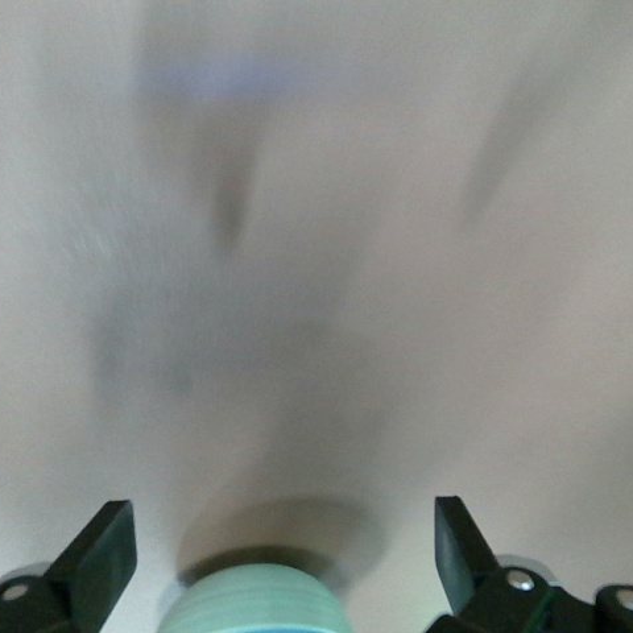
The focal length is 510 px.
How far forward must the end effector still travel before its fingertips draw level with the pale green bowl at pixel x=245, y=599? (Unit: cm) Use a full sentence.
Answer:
The approach depth from the fingertips to the pale green bowl at pixel x=245, y=599 is about 7.6cm.
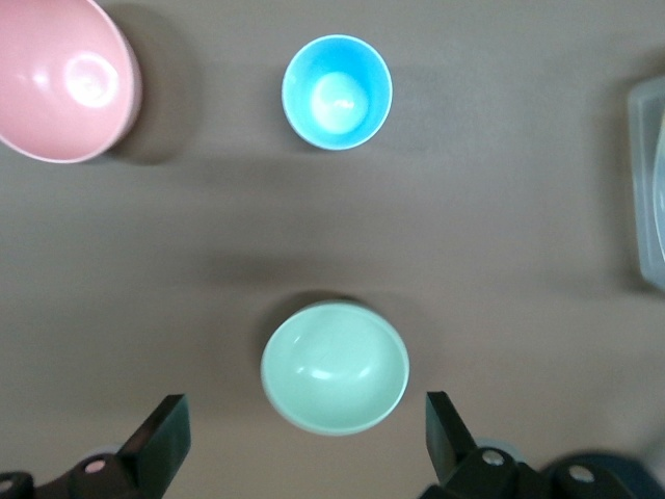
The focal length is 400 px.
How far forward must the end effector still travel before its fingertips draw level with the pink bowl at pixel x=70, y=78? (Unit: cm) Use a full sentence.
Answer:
The approach depth from the fingertips to the pink bowl at pixel x=70, y=78 is about 20.9cm.
